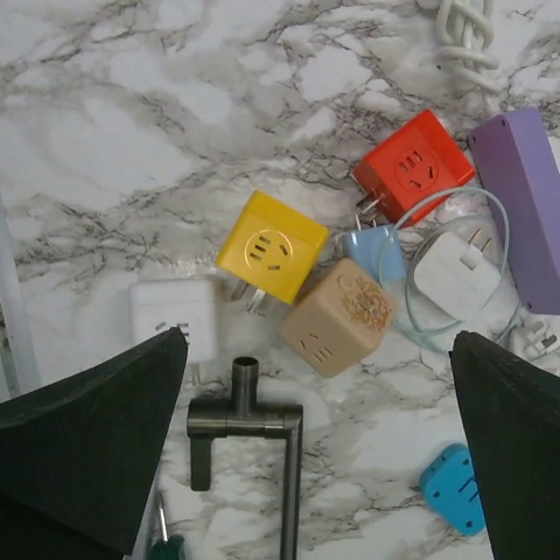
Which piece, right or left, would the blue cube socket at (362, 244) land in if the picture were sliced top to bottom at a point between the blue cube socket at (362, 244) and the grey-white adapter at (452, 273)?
left

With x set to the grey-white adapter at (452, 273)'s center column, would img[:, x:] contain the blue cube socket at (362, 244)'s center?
no

